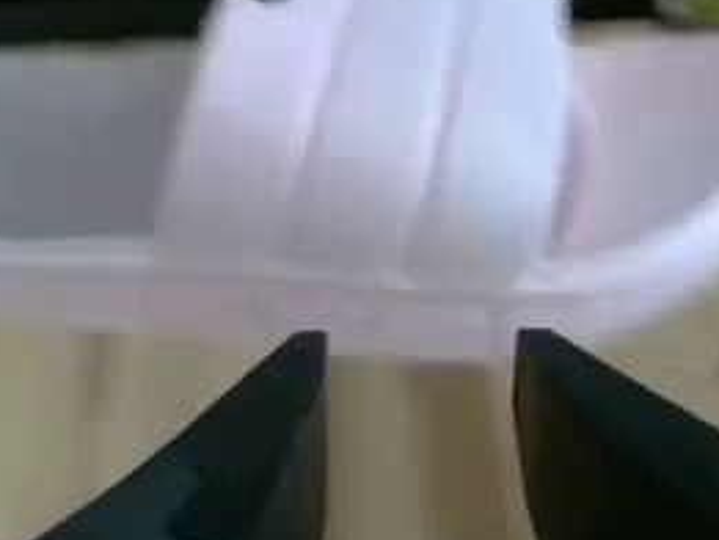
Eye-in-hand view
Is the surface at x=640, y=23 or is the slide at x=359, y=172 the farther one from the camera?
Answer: surface at x=640, y=23
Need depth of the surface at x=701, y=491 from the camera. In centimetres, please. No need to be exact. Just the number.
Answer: 7
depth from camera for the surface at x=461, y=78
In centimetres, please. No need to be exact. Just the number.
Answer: 17
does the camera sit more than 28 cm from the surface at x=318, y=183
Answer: No.
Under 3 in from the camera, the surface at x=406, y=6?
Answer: No.
